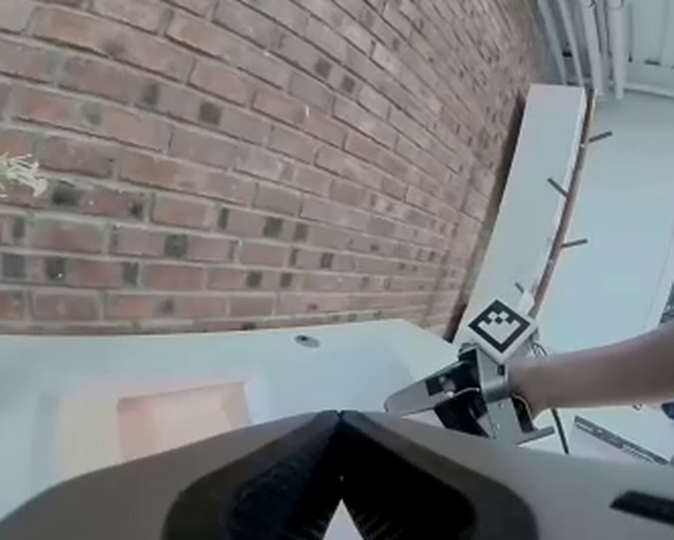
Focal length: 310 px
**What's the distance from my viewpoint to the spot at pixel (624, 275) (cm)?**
It's 177 cm away.

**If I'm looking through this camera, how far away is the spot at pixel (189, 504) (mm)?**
About 49 mm from the camera.

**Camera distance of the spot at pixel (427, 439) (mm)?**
Maybe 78 mm.

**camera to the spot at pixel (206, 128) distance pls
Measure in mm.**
The spot at pixel (206, 128) sits about 473 mm away.

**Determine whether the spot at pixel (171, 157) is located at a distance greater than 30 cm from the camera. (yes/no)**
yes

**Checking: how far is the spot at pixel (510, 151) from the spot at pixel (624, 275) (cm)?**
Best guess: 143 cm.

